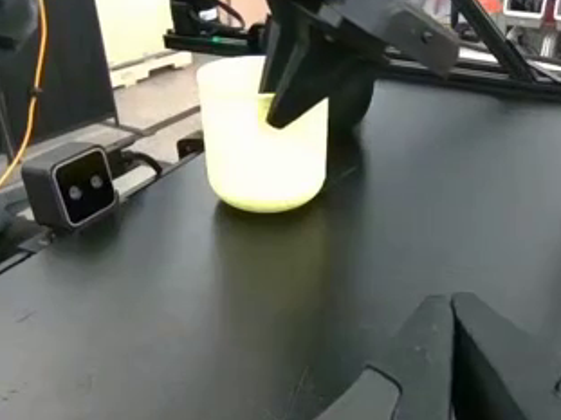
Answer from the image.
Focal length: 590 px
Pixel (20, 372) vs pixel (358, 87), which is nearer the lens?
Pixel (20, 372)
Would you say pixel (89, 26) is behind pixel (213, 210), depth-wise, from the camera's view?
Yes
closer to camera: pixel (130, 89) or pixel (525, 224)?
Pixel (525, 224)
